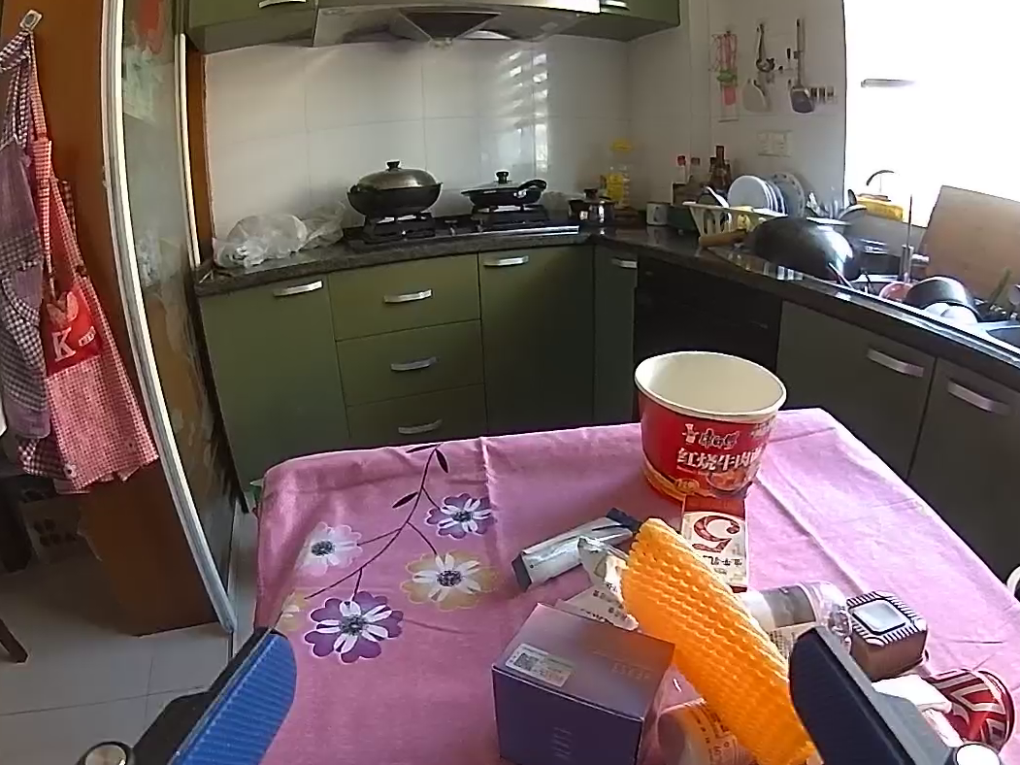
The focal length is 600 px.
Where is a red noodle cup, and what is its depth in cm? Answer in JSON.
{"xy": [688, 449], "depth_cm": 48.6}
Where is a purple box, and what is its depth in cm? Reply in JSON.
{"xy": [575, 684], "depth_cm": 26.0}
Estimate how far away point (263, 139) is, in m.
1.747
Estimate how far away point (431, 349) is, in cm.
182.7
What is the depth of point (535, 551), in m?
0.429
